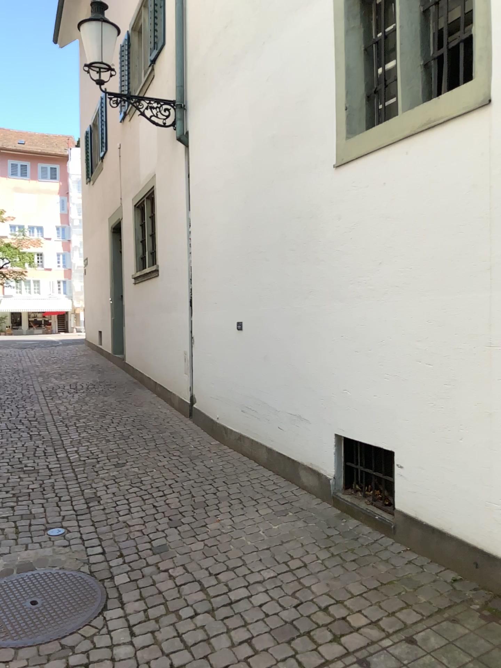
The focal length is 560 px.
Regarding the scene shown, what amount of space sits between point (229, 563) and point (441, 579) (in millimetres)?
1147

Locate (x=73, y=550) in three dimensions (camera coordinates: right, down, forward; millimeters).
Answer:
(-1113, 1362, 3463)

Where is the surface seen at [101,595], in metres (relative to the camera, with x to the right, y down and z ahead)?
(-0.80, 1.40, 2.96)

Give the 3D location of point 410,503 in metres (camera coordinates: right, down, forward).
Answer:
(0.91, 0.99, 3.20)

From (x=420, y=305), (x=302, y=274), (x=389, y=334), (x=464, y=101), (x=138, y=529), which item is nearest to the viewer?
(x=464, y=101)

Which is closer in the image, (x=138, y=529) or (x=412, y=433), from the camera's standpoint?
(x=412, y=433)

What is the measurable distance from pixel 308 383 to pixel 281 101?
225cm

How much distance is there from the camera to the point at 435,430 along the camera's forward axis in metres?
3.02

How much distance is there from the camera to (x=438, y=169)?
2975 millimetres

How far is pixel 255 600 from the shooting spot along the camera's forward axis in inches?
110

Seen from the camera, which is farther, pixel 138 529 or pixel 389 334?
pixel 138 529

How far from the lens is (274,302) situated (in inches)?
183

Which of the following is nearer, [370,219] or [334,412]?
[370,219]

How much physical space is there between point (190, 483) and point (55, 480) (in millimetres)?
1142

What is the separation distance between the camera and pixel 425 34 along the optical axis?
378 cm

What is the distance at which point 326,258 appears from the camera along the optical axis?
3926 mm

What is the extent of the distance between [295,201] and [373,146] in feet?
3.13

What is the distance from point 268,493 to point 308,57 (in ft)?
10.6

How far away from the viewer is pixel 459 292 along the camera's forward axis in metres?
2.85

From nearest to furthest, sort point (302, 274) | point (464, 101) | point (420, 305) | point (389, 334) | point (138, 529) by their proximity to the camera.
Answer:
1. point (464, 101)
2. point (420, 305)
3. point (389, 334)
4. point (138, 529)
5. point (302, 274)

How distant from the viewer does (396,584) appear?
111 inches

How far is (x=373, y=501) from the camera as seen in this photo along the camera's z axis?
143 inches

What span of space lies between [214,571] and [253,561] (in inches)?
9.2
